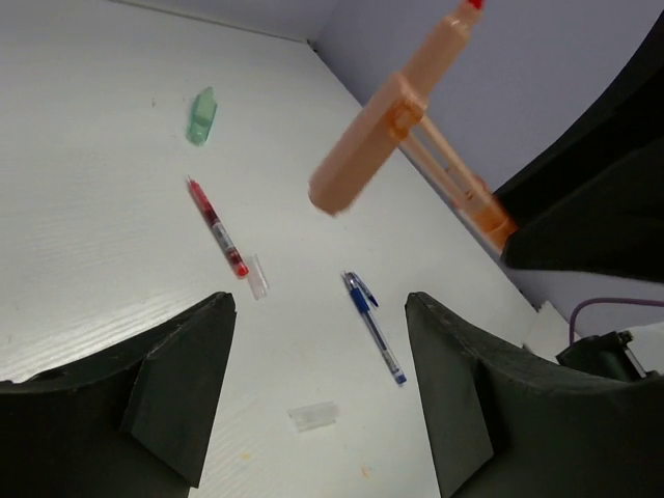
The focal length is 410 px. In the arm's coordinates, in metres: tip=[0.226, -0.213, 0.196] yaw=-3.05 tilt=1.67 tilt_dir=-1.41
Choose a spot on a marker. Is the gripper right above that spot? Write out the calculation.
Marker: at (231, 253)
Spot straight below the gripper: (172, 457)
Offset right in the image ≈ 0.001 m
Offset up in the image ≈ 0.179 m
Image right, in the arm's axes = (cos(yaw), sin(yaw)) = (cos(-3.05), sin(-3.05)) = (-0.996, -0.091)
Image up, in the arm's axes = (-sin(yaw), cos(yaw)) = (0.091, -0.996)
Move = offset right × image right + offset up × image up = 0.001 × (-0.996, -0.091) + 0.179 × (0.091, -0.996) = (0.015, -0.178) m
New position = tip + move = (0.226, -0.213) + (0.015, -0.178) = (0.241, -0.391) m
Distance to move = √(0.015² + (-0.178)²) = 0.179 m
Lined up (within 0.02 m)? 0.179 ≥ 0.02, so no
